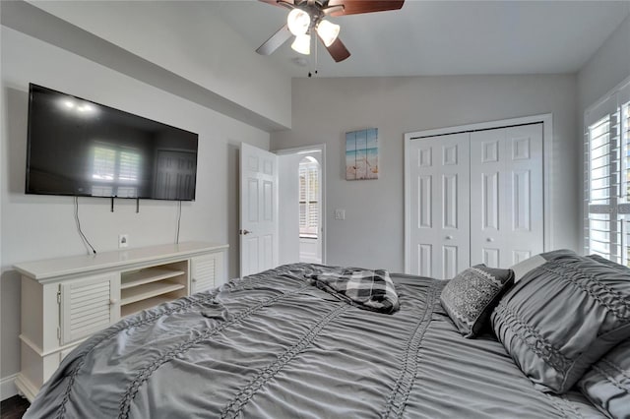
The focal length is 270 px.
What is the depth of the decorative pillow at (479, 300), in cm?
108.6
